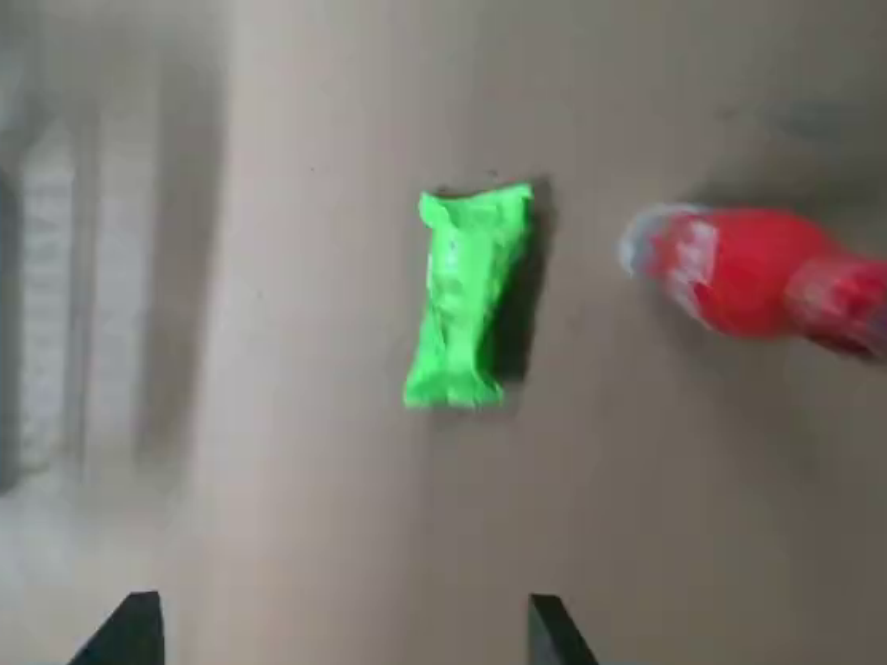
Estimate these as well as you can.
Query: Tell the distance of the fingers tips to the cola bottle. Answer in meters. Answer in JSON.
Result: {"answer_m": 0.182}
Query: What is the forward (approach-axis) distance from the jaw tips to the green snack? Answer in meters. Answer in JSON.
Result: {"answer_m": 0.179}
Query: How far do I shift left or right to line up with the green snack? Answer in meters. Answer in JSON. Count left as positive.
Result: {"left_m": -0.052}
